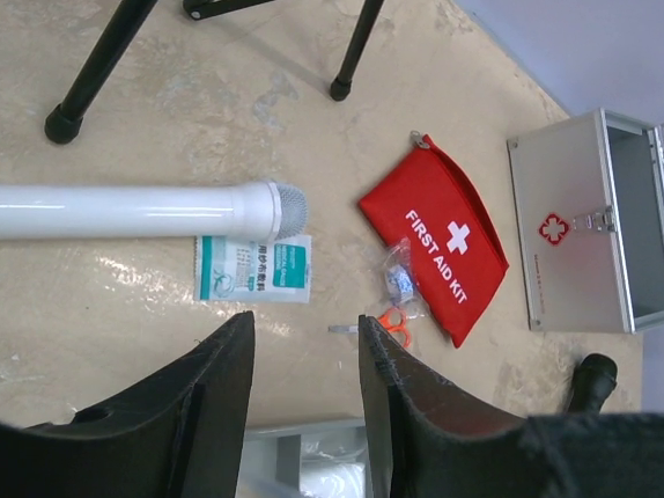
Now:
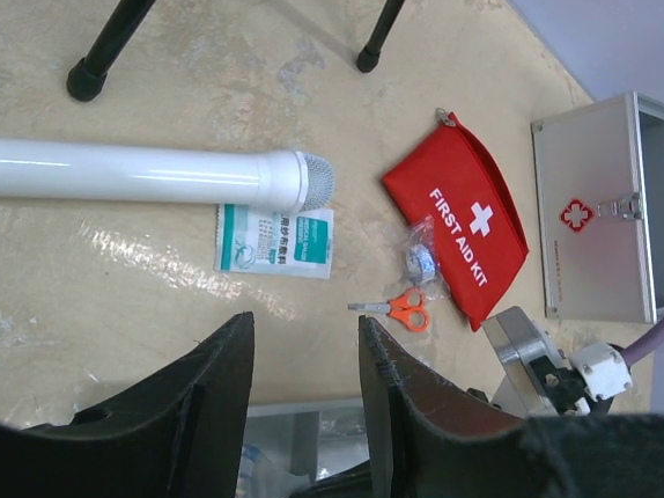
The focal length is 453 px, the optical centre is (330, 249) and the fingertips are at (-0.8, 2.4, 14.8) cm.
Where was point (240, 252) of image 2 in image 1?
[219, 281]
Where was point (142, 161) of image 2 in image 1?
[120, 198]
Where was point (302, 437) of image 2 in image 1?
[284, 461]
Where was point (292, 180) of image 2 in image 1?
[265, 210]
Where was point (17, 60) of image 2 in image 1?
out of view
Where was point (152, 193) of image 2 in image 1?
[130, 229]
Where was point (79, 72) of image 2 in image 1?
[56, 117]
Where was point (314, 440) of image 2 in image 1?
[296, 463]
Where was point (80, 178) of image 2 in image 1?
[58, 220]
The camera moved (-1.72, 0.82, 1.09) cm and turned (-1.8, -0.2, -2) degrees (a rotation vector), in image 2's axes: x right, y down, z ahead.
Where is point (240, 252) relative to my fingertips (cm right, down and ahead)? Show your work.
Match in image 1: (219, 281)
Lens distortion: small
Corrected for the turn = (219, 281) rotated by (1.8, 0.2, 2) degrees = (220, 263)
Parallax in x = 220 − 240 = -20 px
Pixels from centre = 220 − 330 = -110 px
Depth = (focal length × move right − pixels from centre × move ahead) ÷ parallax = (453 × (-1.72) − (-110) × 1.09) ÷ (-20) = (-779.16 − (-119.9)) ÷ (-20) = -659.26 ÷ (-20) = 33.0 cm
Right of the camera = (x − centre x) × depth ÷ focal length = (240 − 330) × 33.0 ÷ 453 = -6.6 cm
Down from the camera = (y − centre y) × depth ÷ focal length = (252 − 249) × 33.0 ÷ 453 = 0.2 cm
Offset = (right, down, depth) − fingertips = (-6.6, 0.2, 33.0) − (-0.8, 2.4, 14.8) = (-5.8, -2.2, 18.2) cm
If I closed now, would that point be between the fingertips? no
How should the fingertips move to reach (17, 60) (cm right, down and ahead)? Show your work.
Match in image 1: out of view, so can't triangulate
Depth by eye ≈ 26.2 cm
Right of the camera ≈ -18.4 cm
Down from the camera ≈ -11.1 cm
Offset = (right, down, depth) − fingertips = (-18.4, -11.1, 26.2) − (-0.8, 2.4, 14.8) = (-17.6, -13.5, 11.4) cm
If I closed now, would that point be between the fingertips? no
